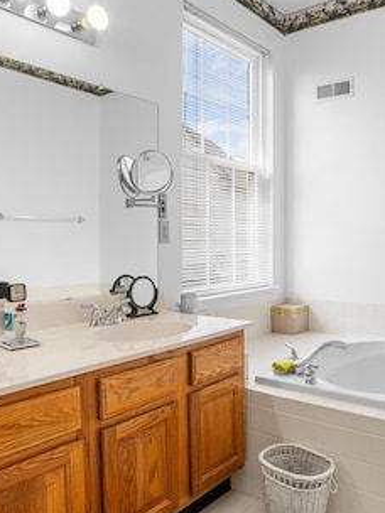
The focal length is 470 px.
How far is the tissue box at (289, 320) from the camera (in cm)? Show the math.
Endpoints: (270, 318), (309, 318)
Physical size: about 26.6 cm
Size in pixels = 309 - 270 = 39 px
Depth = focal length * physical size / size in pixels = 470 * 26.6 / 39 = 320.6 cm
